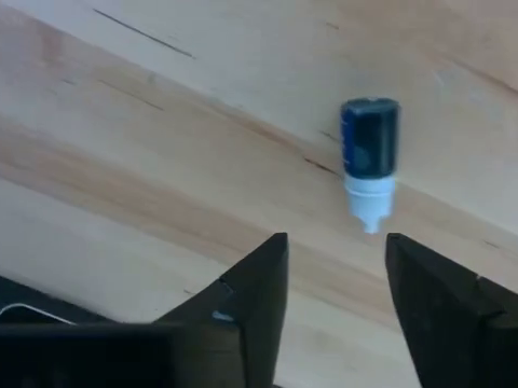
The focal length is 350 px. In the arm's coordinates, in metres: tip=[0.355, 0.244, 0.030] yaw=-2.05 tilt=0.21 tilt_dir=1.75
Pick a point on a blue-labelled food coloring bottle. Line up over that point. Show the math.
Blue-labelled food coloring bottle: at (369, 156)
Spot straight below the gripper: (351, 212)
Offset right in the picture ~ 0.005 m
Offset up in the picture ~ 0.024 m
Picture right, in the arm's axes = (cos(yaw), sin(yaw)) = (cos(-2.05), sin(-2.05)) = (-0.461, -0.887)
Picture up, in the arm's axes = (-sin(yaw), cos(yaw)) = (0.887, -0.461)
Move = offset right * picture right + offset up * picture up = 0.005 * (-0.461, -0.887) + 0.024 * (0.887, -0.461) = (0.019, -0.015) m
Target = tip + move = (0.355, 0.244) + (0.019, -0.015) = (0.374, 0.229) m
Distance to move = sqrt(0.019**2 + (-0.015)**2) = 0.024 m
Lined up already (within 0.02 m)? 0.024 >= 0.02, so no
